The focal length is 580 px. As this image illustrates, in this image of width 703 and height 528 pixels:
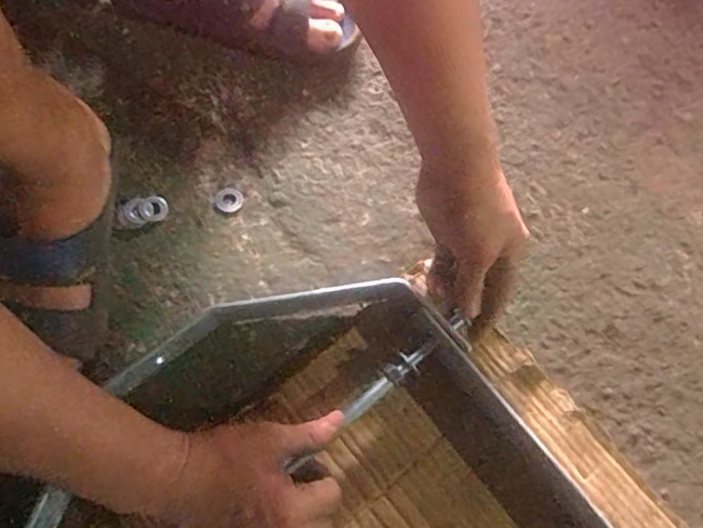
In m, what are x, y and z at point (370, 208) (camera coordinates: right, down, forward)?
(0.018, -0.053, 0.554)

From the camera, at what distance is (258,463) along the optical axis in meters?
0.400

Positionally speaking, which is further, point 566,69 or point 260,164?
point 566,69

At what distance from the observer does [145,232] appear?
0.529 meters

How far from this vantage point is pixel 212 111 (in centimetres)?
58.0

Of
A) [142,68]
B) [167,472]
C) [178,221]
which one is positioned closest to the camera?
[167,472]

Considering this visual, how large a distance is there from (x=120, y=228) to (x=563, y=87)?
18.31 inches

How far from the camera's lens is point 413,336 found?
1.628 feet

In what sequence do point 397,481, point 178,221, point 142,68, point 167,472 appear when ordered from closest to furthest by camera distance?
point 167,472, point 397,481, point 178,221, point 142,68

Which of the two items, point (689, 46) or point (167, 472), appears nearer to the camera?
point (167, 472)

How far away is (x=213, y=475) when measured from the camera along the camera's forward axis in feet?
1.266

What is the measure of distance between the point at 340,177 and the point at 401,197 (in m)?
0.062

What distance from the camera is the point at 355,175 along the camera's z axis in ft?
1.853

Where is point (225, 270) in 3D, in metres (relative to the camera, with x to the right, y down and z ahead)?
(-0.114, 0.005, 0.526)

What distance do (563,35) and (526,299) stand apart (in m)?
0.303

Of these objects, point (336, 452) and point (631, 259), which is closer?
point (336, 452)

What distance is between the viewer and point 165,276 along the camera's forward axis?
52.0 cm

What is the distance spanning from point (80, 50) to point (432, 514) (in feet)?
1.805

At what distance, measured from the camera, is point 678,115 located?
0.607 m

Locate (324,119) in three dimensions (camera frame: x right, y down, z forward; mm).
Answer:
(-28, -145, 584)

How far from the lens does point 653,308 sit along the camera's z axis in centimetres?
54.1

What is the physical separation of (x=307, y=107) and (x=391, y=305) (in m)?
0.223

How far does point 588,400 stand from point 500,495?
119mm
